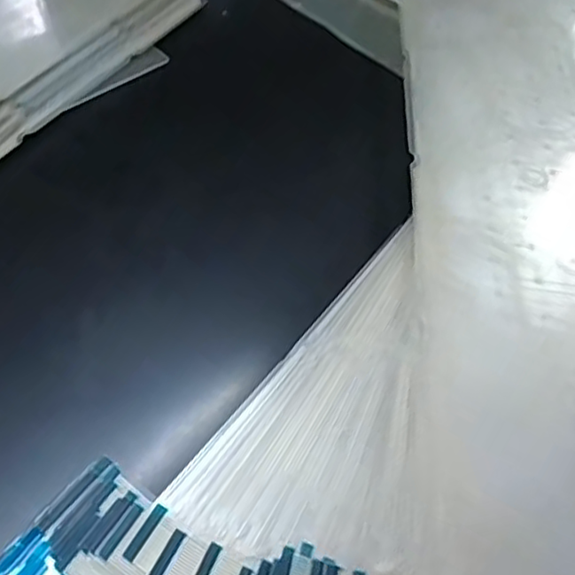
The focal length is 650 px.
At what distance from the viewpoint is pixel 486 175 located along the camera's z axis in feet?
1.10

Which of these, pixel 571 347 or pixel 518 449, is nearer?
pixel 518 449

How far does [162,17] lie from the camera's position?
0.40 metres

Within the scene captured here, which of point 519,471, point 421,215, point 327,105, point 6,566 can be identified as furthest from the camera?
point 327,105

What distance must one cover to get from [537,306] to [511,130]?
11.5 cm

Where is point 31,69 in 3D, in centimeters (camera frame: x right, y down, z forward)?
(-14.2, -12.1, 34.6)

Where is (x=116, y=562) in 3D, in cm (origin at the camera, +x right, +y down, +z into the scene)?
(-5.7, 9.1, 21.4)

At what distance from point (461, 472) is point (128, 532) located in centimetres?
12.1

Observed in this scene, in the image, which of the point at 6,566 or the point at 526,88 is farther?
the point at 526,88

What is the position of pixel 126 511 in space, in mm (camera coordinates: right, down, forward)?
(-56, 77, 223)

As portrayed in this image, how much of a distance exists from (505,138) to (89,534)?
0.28m

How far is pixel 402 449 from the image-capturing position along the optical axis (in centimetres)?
24.8

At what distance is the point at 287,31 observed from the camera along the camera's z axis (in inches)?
17.31

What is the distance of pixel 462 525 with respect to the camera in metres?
0.23

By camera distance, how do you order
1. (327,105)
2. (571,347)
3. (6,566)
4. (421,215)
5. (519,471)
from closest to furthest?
(6,566) → (519,471) → (571,347) → (421,215) → (327,105)

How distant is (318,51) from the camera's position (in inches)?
16.86

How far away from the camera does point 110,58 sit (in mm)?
378

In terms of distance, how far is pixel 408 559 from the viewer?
0.738ft

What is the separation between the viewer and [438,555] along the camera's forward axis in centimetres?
22.7

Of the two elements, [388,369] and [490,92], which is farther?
[490,92]

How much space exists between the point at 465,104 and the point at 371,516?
0.760ft

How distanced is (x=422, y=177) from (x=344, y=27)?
17.1 centimetres

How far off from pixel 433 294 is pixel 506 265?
1.63 inches
